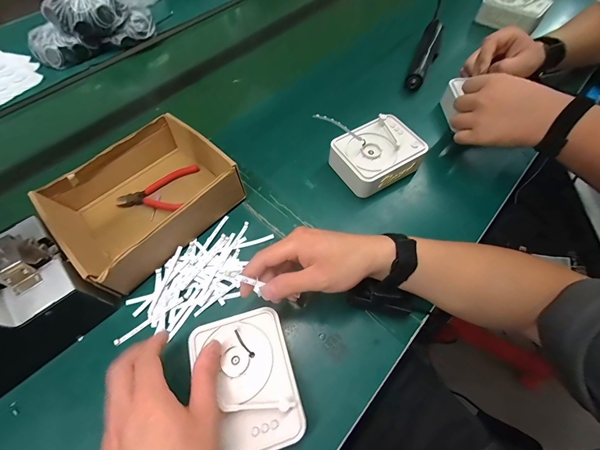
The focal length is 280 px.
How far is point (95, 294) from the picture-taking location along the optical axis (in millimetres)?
315

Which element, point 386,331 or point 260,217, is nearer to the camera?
point 386,331

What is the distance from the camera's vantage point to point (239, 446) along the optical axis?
25.0 centimetres

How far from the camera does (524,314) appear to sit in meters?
0.301

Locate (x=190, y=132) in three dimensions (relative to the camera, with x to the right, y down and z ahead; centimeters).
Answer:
(-16.0, -13.6, 40.8)

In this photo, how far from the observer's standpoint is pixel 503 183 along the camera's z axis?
0.472 m

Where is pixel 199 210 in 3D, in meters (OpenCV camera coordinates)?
(-0.142, -0.021, 0.396)

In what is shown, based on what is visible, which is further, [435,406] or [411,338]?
[435,406]

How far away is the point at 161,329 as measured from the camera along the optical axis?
337mm

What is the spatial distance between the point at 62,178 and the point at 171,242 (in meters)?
0.168

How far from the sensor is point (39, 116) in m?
0.623

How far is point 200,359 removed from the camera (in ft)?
0.843

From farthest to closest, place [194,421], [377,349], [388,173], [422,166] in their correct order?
[422,166], [388,173], [377,349], [194,421]

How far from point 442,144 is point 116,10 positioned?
76.0 cm

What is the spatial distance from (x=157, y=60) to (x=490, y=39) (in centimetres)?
75.0

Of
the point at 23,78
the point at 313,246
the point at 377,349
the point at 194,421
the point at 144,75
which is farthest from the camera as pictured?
the point at 144,75

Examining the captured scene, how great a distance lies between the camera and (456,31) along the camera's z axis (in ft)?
2.299

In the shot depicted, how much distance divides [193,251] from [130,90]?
62.1 cm

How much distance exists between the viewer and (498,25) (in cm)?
63.2

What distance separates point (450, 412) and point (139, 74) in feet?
3.220

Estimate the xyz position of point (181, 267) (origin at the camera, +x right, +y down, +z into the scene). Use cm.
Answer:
(-15.5, 5.5, 36.6)

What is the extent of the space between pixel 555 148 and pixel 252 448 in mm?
488

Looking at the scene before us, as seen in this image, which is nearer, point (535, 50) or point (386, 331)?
point (386, 331)
